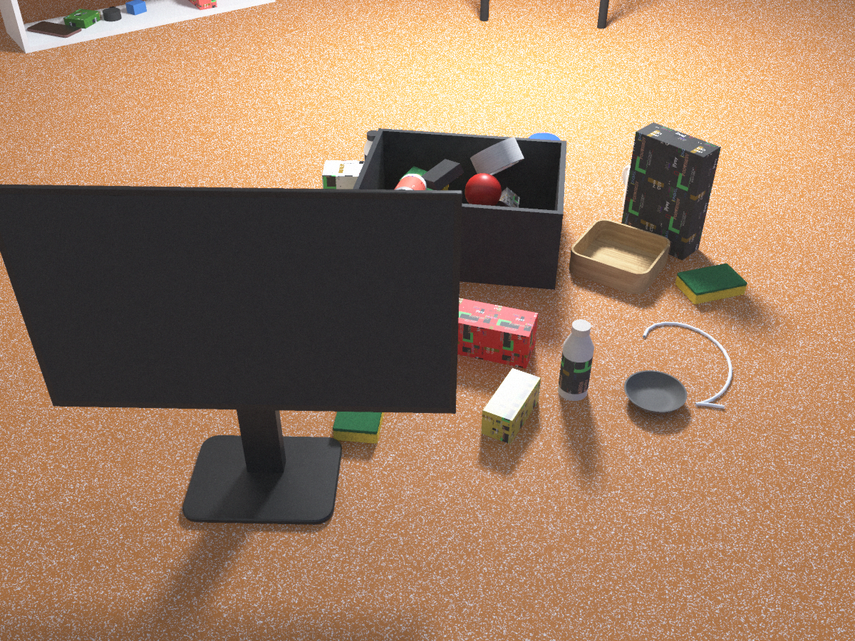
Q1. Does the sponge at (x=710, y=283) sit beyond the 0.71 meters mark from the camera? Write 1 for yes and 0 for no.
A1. 1

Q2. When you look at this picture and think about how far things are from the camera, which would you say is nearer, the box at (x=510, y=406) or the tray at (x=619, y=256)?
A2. Going with the box.

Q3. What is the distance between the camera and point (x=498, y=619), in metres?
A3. Roughly 1.17 meters from the viewpoint.

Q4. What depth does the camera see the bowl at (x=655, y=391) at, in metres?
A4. 1.51 meters, roughly.

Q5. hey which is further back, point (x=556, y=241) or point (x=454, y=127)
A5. Point (x=454, y=127), it's more distant.

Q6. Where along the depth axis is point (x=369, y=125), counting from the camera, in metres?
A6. Roughly 2.32 meters.

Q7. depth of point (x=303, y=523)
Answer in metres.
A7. 1.29 meters from the camera.

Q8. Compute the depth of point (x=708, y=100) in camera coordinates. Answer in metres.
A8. Depth: 2.45 meters.

